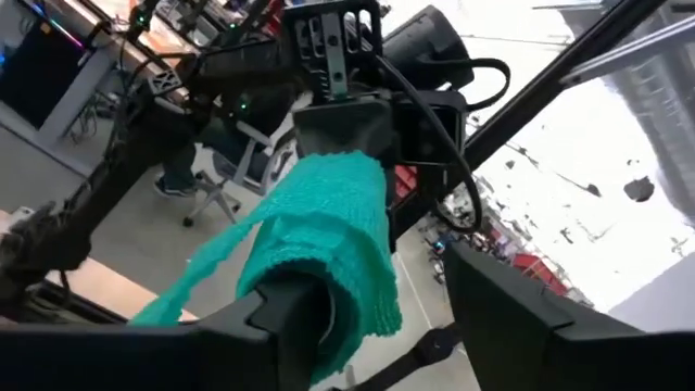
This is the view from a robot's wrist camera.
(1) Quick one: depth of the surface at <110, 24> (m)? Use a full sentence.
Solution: The image puts the surface at <110, 24> at a depth of 1.61 meters.
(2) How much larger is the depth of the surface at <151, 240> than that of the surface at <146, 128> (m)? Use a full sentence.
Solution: The difference in camera distance, the surface at <151, 240> minus the surface at <146, 128>, is 1.60 meters.
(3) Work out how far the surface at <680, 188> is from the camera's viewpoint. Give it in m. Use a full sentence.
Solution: The camera is separated from the surface at <680, 188> by 2.63 meters.
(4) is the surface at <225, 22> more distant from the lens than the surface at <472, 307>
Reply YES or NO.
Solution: YES.
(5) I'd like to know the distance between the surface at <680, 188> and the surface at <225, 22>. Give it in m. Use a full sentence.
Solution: The segment joining the surface at <680, 188> and the surface at <225, 22> has a length of 3.64 meters.
